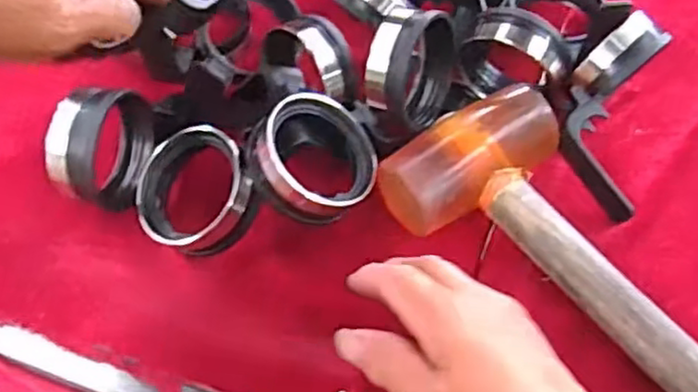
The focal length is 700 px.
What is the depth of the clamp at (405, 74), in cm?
42.4
